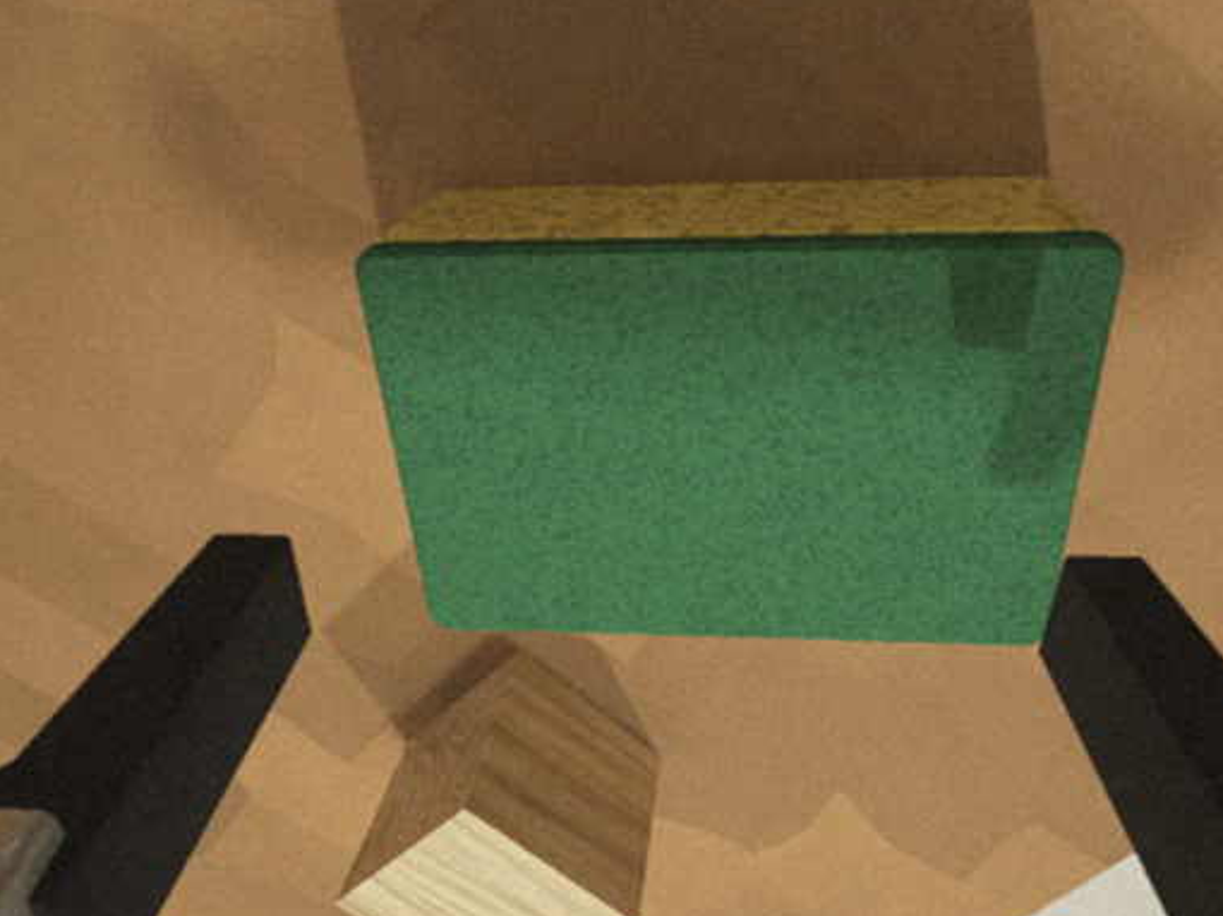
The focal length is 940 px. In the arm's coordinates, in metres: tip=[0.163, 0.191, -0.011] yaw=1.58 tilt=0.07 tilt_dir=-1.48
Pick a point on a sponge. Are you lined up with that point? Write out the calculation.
Sponge: at (744, 404)
Spot straight below the gripper: (695, 453)
Gap right in the picture ~ 0.007 m
Gap up in the picture ~ 0.009 m
Picture right, in the arm's axes = (cos(yaw), sin(yaw)) = (cos(1.58), sin(1.58)) = (-0.009, 1.000)
Picture up, in the arm's axes = (-sin(yaw), cos(yaw)) = (-1.000, -0.009)
Move = gap right * picture right + gap up * picture up = 0.007 * (-0.009, 1.000) + 0.009 * (-1.000, -0.009) = (-0.009, 0.007) m
Goal = tip + move = (0.163, 0.191) + (-0.009, 0.007) = (0.154, 0.198) m
Length of the move = sqrt((-0.009)**2 + 0.007**2) = 0.011 m
Lined up (within 0.02 m)? 0.011 < 0.02, so yes
